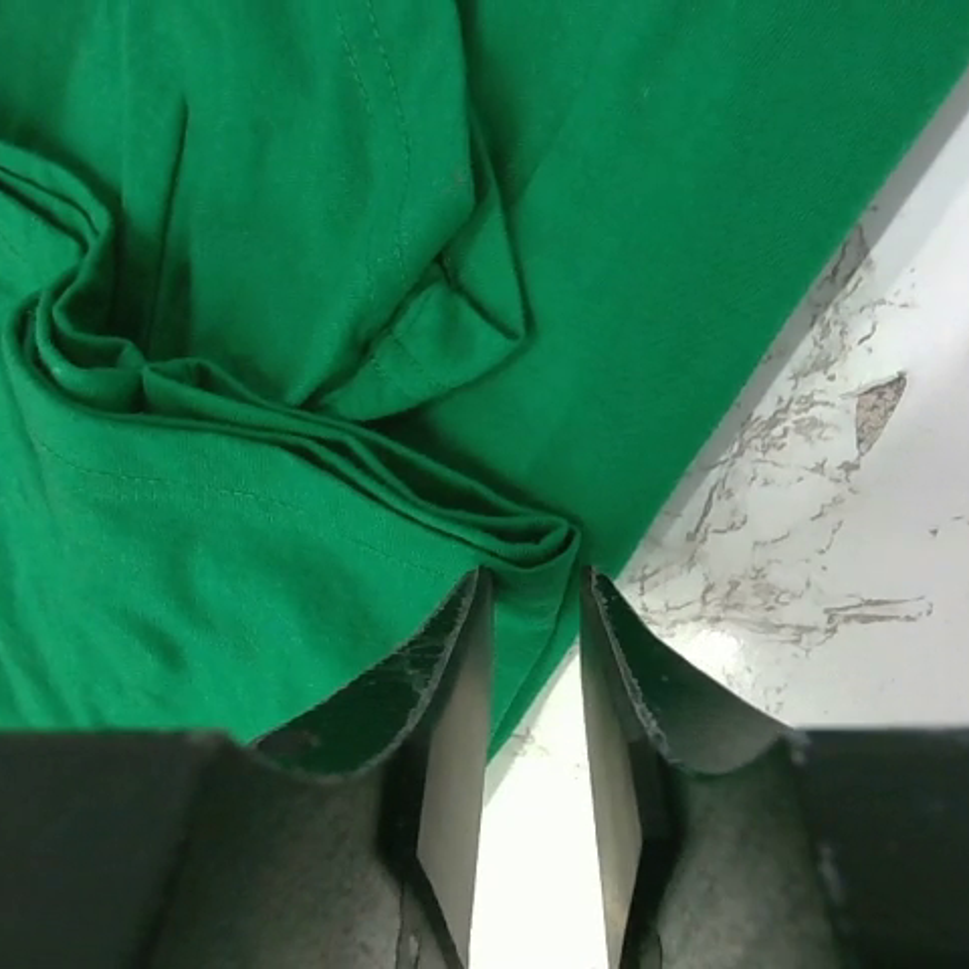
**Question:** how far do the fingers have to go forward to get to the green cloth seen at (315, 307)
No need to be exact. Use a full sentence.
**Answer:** Along the gripper's pointing direction, the green cloth seen at (315, 307) lies ahead of the fingertips by 5 centimeters.

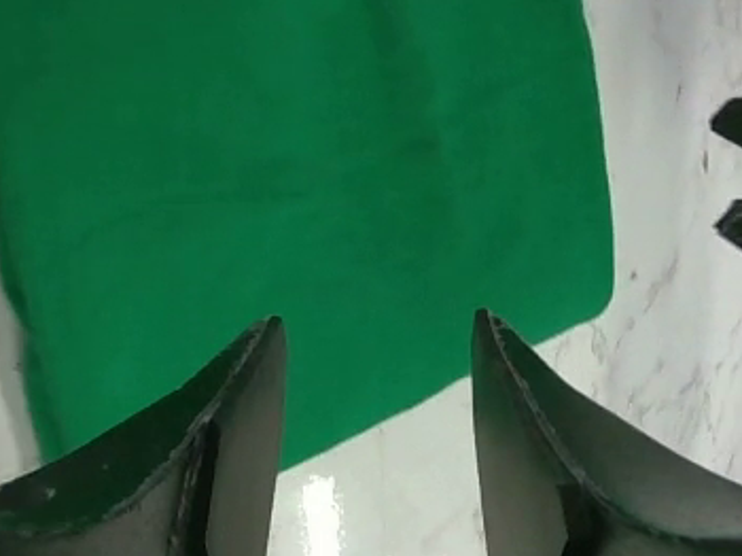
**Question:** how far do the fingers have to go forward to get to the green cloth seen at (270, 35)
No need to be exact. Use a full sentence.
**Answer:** Along the gripper's pointing direction, the green cloth seen at (270, 35) lies ahead of the fingertips by 11 centimeters.

